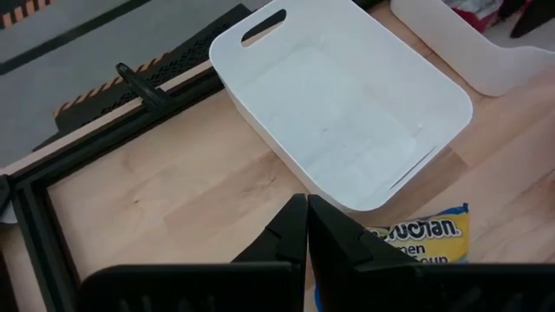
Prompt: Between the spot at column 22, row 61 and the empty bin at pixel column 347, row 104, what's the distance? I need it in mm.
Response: Around 1725 millimeters.

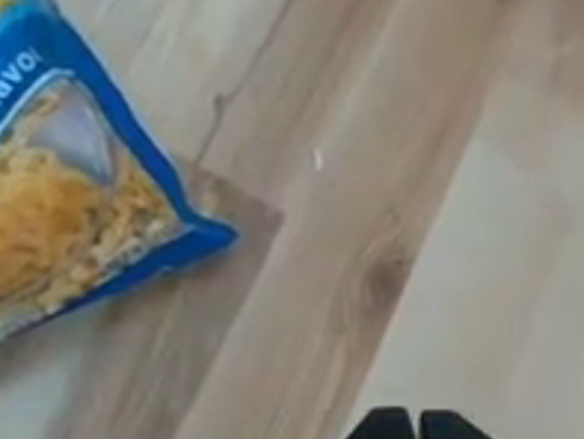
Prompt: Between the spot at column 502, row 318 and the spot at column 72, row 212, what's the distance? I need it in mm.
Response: Around 143 millimeters.

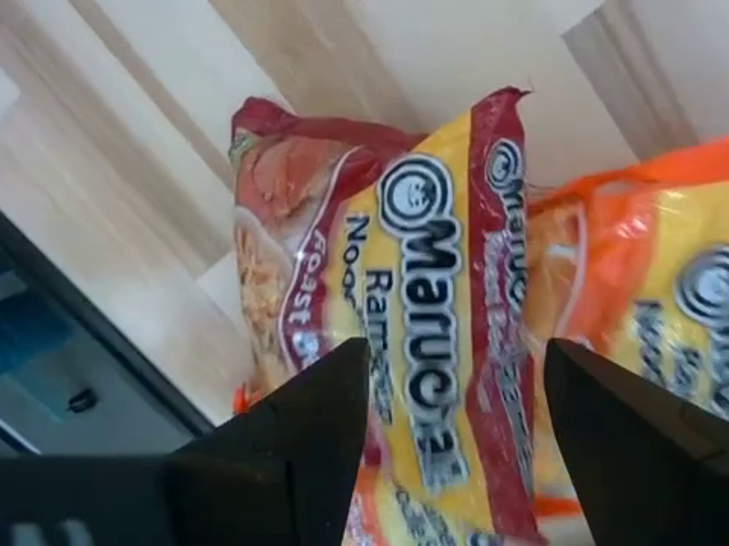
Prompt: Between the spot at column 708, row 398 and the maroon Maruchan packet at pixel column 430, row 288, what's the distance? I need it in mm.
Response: Around 86 millimeters.

